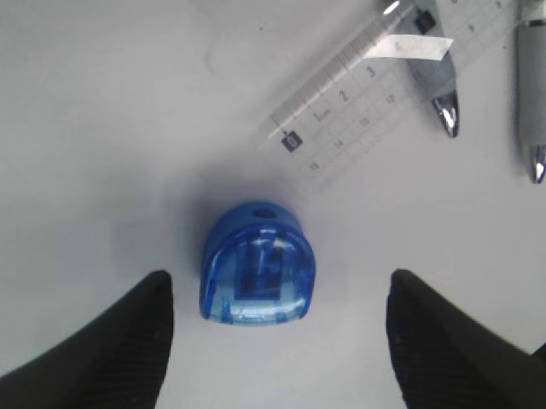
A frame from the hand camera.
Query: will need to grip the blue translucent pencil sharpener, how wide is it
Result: I'd say 0.035m.
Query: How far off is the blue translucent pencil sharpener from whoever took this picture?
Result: Its depth is about 0.128m.
